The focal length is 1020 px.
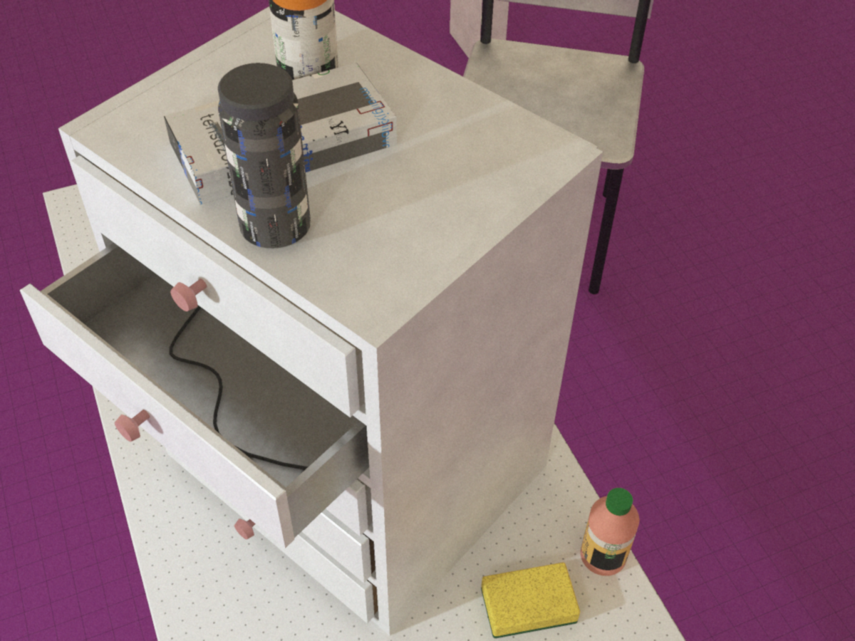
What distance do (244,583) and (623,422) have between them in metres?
1.35

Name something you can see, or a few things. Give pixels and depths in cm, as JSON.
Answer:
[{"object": "bottle", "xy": [610, 533], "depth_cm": 120.3}]

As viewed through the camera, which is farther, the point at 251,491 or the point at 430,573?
the point at 430,573

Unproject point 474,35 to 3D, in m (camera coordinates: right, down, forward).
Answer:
(0.149, -0.909, 3.257)

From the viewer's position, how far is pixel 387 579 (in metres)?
1.11

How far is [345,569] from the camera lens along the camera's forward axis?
3.823ft

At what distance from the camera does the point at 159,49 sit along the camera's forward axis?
11.087 ft

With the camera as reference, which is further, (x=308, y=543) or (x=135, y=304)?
(x=308, y=543)

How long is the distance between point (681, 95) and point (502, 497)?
7.469 feet

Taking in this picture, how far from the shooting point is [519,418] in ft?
3.88

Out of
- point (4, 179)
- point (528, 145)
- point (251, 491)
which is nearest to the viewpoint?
point (251, 491)

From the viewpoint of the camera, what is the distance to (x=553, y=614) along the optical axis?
47.68 inches

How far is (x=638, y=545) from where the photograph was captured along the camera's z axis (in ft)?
7.27

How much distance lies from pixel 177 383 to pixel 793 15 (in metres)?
3.14

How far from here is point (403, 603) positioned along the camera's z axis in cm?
120.0

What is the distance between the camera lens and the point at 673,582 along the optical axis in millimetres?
2159

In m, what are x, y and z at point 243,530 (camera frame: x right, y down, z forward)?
(-0.222, 0.254, 1.232)

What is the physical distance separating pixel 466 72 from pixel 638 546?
1.21 metres
